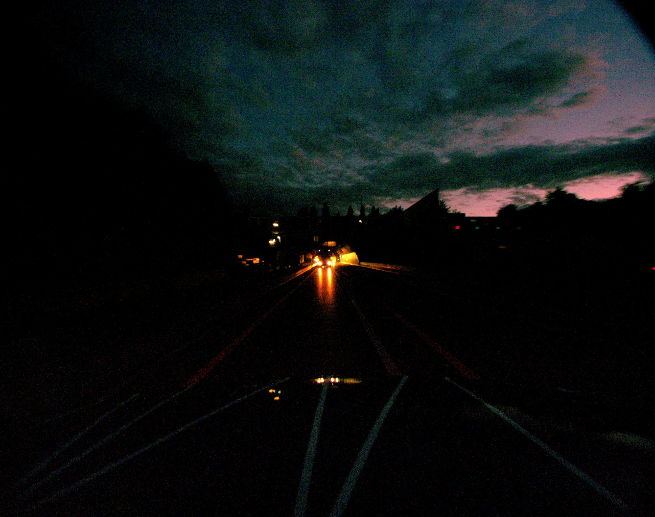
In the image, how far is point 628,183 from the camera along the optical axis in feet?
127

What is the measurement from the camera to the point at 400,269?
20118mm

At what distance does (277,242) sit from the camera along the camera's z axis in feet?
148

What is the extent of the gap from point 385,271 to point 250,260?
1385 centimetres

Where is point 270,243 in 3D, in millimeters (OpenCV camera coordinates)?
(-12047, -3501, 47454)

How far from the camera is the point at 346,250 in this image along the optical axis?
6714 centimetres

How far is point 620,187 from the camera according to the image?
1424 inches

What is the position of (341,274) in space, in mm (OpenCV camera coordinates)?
(1298, 1359, 23942)

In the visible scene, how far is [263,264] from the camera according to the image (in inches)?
1063

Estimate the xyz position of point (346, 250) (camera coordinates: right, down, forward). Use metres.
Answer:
(5.33, -3.09, 68.58)

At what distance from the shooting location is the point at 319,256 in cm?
4529

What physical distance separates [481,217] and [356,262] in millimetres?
24888

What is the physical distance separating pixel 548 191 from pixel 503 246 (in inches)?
1954

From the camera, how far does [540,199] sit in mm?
48601

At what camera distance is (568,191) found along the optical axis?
46.5 metres
